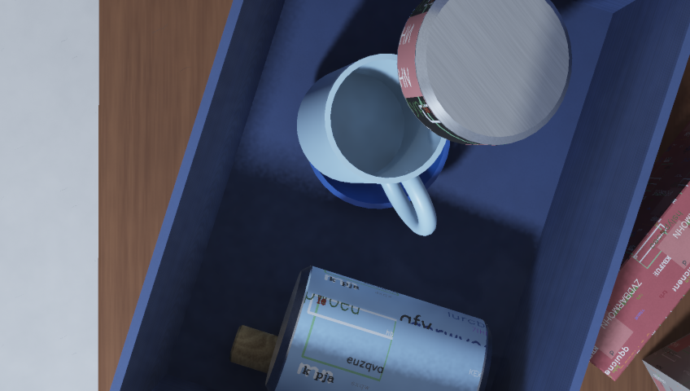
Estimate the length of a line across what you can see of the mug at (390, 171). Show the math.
Physical size ≈ 10.2 cm
Edges: (332, 72), (427, 234)
Apparent size = √((427 − 332)² + (234 − 72)²) = 188 px
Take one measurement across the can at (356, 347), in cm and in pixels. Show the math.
Physical size ≈ 11.2 cm
Edges: (282, 325), (485, 387)
Apparent size = √((485 − 282)² + (387 − 325)²) = 212 px
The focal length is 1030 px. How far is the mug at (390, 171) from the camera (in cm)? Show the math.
Distance from the camera = focal length × physical size / apparent size = 1030 × 10.2 / 188 = 55.9 cm
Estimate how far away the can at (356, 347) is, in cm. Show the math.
Distance from the camera = focal length × physical size / apparent size = 1030 × 11.2 / 212 = 54.4 cm
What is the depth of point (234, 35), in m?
0.462
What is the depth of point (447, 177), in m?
0.623
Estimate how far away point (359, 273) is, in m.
0.625
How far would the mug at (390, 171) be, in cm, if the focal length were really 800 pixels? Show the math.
Distance from the camera = focal length × physical size / apparent size = 800 × 10.2 / 188 = 43.4 cm
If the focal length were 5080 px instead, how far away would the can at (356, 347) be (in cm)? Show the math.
Distance from the camera = focal length × physical size / apparent size = 5080 × 11.2 / 212 = 268.4 cm
